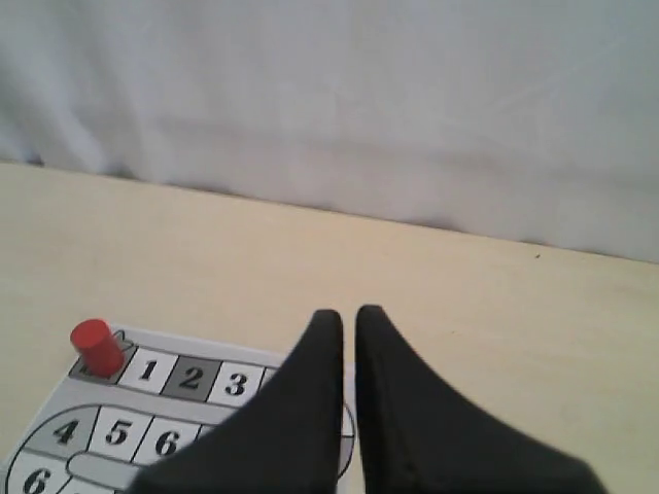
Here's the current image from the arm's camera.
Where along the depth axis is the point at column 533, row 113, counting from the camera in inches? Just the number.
21.6
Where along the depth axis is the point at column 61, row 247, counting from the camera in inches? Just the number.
25.9
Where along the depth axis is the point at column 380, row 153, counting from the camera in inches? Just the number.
24.8
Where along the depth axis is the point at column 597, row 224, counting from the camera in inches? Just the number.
24.5
